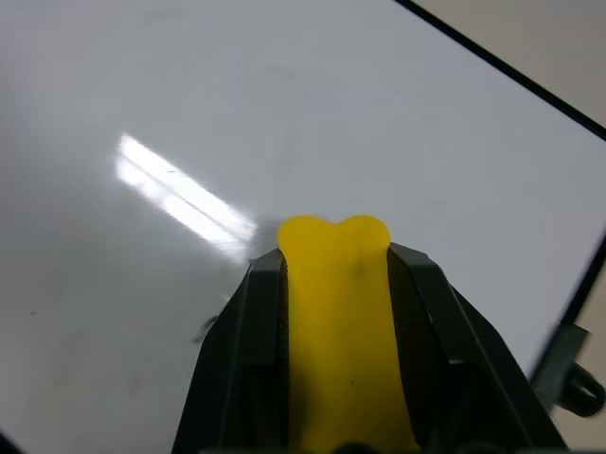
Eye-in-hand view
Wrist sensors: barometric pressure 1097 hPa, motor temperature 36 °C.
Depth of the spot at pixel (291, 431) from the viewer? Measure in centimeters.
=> 7.7 centimetres
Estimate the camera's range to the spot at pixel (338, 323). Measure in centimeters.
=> 8.8 centimetres
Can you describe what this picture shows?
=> A black gripper with a yellow piece in its middle points at a glossy white surface with a dark edge, which reflects a bright light.
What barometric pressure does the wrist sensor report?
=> 1097 hPa
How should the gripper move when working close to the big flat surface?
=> Slowly and gently, without scraping it.
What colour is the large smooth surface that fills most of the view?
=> The surface is white, looking greyish in places.
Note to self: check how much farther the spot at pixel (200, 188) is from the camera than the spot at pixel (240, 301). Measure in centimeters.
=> 5.1 centimetres
